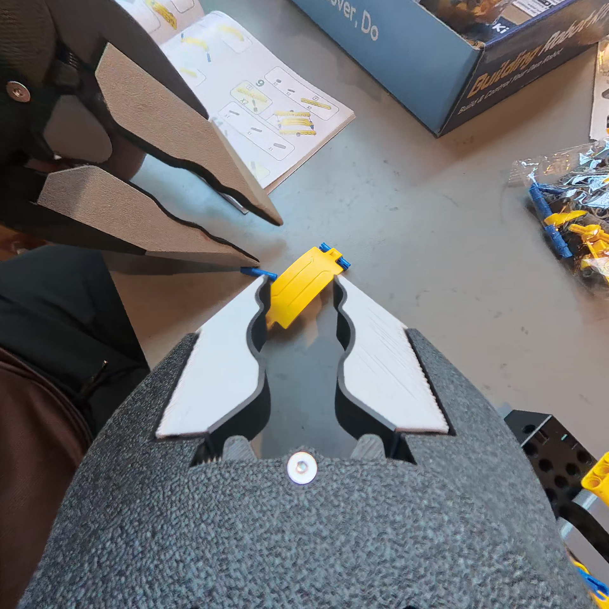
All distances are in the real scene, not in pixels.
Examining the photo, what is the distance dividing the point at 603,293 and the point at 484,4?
237 mm

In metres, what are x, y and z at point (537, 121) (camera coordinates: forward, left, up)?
(0.205, -0.187, 0.147)

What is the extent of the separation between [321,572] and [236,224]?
179 mm

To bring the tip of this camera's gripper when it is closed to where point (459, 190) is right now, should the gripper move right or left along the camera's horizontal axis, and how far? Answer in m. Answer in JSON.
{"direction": "right", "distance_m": 0.114}

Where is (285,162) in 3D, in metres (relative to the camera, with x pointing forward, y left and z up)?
(0.194, 0.014, 0.108)

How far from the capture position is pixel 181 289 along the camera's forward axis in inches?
6.54

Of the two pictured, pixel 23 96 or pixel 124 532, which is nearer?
pixel 124 532

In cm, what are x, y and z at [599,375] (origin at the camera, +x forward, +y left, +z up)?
(14.9, -17.1, -4.1)

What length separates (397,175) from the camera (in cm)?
19.1

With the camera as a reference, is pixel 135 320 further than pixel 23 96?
Yes

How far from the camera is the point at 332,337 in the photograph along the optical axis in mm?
157

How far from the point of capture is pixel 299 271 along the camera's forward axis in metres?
0.153

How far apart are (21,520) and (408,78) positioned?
400 millimetres

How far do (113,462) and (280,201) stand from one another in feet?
0.562

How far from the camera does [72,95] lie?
0.344ft

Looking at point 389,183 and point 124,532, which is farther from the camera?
point 389,183

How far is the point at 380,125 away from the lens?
8.10 inches

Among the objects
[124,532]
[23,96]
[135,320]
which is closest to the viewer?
[124,532]

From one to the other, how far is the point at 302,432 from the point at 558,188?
22.8cm

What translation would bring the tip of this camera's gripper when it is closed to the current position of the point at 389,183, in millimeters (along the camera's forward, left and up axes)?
(37, -64, 76)

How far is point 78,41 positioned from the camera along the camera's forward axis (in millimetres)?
94

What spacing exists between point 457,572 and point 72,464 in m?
0.273

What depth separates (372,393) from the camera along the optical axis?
0.235 ft

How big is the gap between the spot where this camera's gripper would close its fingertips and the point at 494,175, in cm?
16.8

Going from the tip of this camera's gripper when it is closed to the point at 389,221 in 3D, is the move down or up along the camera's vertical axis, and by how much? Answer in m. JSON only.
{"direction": "up", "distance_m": 0.044}

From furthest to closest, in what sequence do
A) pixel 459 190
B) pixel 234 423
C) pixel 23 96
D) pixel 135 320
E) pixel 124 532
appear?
pixel 459 190 → pixel 135 320 → pixel 23 96 → pixel 234 423 → pixel 124 532

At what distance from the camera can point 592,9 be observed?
0.175m
